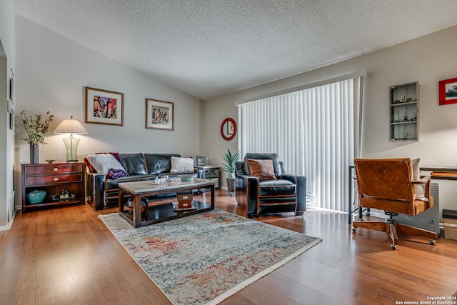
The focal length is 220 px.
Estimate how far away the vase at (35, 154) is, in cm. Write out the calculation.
Endpoints: (34, 143), (34, 163)
Physical span ~ 33.1 cm
Apparent span = 163 - 143 = 20 px
Depth = focal length * physical span / apparent span = 220 * 33.1 / 20 = 364.1 cm
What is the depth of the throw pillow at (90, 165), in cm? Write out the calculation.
Endpoints: (84, 157), (95, 173)
Physical span ~ 34.6 cm
Apparent span = sqrt((95 - 84)**2 + (173 - 157)**2) = 19 px
Depth = focal length * physical span / apparent span = 220 * 34.6 / 19 = 400.6 cm
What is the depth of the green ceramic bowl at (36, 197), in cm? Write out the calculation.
Endpoints: (26, 196), (46, 196)
Physical span ~ 31.7 cm
Apparent span = 46 - 26 = 20 px
Depth = focal length * physical span / apparent span = 220 * 31.7 / 20 = 348.7 cm
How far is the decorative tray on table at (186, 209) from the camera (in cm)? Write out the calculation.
Endpoints: (172, 206), (197, 204)
Physical span ~ 37.7 cm
Apparent span = sqrt((197 - 172)**2 + (206 - 204)**2) = 25 px
Depth = focal length * physical span / apparent span = 220 * 37.7 / 25 = 331.8 cm
